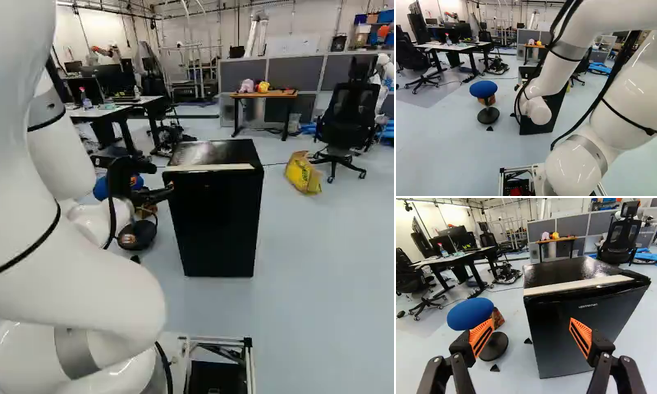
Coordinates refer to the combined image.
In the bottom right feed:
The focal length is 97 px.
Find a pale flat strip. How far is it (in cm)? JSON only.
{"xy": [579, 284], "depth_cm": 35.9}
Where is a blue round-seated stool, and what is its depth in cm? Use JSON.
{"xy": [470, 314], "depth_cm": 63.4}
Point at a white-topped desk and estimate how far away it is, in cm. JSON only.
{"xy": [445, 259], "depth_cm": 142.6}
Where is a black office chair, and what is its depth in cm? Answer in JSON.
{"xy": [618, 238], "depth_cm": 140.5}
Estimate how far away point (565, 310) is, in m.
0.360
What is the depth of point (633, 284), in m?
0.332
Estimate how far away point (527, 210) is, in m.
4.876
